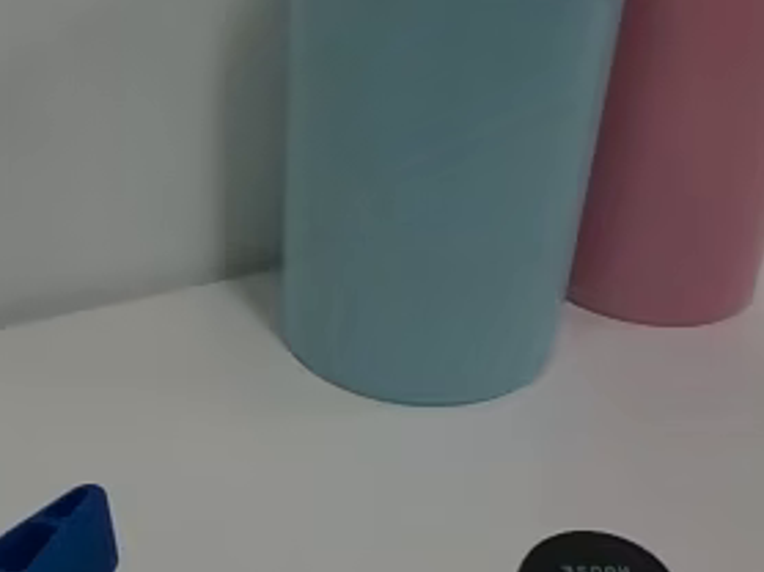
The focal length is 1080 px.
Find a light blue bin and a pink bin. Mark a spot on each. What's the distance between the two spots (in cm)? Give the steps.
Light blue bin: at (443, 97), depth ≈ 46.4 cm
Pink bin: at (724, 37), depth ≈ 55.8 cm
Offset across the image ≈ 14.3 cm
Depth offset = 55.8 − 46.4 = 9.4 cm
Total distance = √(offset across the image² + depth offset²) = √(14.3² + 9.4²) = 17.1 cm
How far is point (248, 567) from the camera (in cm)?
42.3
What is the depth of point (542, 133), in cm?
48.4
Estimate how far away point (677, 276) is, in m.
0.62
